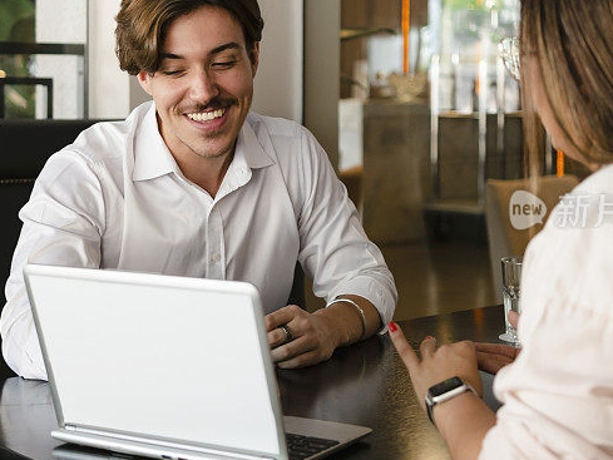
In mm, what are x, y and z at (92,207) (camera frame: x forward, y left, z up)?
(2097, 379, 40)

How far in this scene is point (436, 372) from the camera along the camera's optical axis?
1.34m

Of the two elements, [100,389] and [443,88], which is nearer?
[100,389]

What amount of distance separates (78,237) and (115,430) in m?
0.71

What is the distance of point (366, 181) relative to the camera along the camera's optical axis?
3724 mm

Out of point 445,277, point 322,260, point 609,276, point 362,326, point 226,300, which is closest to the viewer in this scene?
point 609,276

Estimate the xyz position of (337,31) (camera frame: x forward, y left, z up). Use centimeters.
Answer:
(368, -10, 61)

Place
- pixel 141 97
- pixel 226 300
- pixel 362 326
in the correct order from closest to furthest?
pixel 226 300 → pixel 362 326 → pixel 141 97

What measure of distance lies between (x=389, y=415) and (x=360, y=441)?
5.1 inches

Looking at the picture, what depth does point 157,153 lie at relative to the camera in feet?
7.14

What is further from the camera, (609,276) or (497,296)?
(497,296)

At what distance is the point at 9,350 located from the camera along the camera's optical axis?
1810mm

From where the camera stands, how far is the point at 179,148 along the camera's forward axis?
87.0 inches

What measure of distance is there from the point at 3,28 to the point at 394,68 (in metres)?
1.21

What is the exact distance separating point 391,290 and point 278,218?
27cm

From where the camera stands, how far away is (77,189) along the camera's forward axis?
208cm

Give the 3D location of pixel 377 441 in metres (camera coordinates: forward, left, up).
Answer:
(1.36, -0.08, -0.24)

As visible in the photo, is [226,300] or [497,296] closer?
[226,300]

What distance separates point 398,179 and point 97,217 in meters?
1.75

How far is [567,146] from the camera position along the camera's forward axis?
1.11 meters

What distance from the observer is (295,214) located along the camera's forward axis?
2.37 m

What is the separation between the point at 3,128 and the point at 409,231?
1.57m

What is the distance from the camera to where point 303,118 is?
3.70 metres
